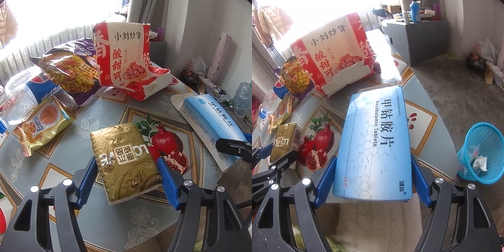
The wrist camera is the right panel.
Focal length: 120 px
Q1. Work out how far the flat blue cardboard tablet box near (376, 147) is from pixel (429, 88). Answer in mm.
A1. 804mm

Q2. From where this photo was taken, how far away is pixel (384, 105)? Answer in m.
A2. 0.131m

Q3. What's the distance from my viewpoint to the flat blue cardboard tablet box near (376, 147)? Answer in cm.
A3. 10.6cm

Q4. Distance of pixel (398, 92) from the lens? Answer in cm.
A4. 13.7cm

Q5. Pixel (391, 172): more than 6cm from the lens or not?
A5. Yes

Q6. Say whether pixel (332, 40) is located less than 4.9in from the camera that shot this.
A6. No

